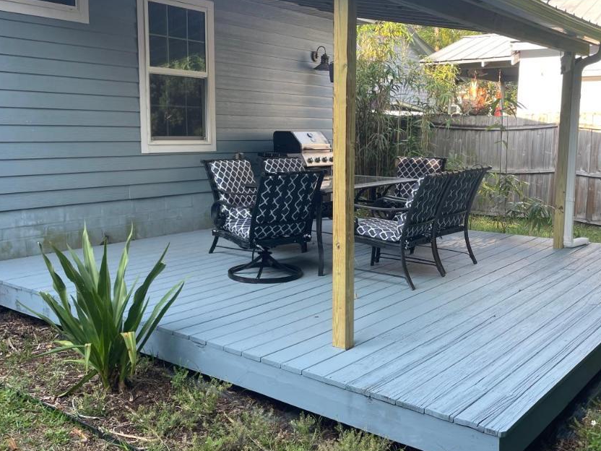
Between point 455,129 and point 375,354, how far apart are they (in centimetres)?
750

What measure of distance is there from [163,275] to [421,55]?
44.0 ft

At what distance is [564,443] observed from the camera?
2.89 meters

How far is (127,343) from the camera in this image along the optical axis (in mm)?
3103

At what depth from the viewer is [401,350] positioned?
3.15 m

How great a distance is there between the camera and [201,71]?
6568mm

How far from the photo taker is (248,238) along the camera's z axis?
175 inches

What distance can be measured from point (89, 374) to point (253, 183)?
269 cm

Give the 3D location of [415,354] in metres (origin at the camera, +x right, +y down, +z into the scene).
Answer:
(0.59, 0.65, 3.10)

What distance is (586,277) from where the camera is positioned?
188 inches

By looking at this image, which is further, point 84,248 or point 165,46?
point 165,46

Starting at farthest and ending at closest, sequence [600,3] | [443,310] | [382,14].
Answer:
[600,3], [382,14], [443,310]

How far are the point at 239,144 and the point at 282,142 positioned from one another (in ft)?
1.73

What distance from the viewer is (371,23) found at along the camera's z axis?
8.40m

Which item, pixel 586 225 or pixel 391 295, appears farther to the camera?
pixel 586 225

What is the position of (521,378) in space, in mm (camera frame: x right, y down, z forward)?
(1023, 708, 2812)

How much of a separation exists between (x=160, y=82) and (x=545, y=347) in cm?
453

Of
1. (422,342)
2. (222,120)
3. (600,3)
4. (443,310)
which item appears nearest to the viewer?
(422,342)

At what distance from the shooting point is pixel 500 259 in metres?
5.47

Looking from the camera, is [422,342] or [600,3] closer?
[422,342]

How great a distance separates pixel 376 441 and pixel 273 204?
2010 mm

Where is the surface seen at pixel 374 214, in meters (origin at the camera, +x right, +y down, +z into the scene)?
(0.85, -0.13, 7.04)

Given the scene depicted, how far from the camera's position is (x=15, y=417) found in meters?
3.12
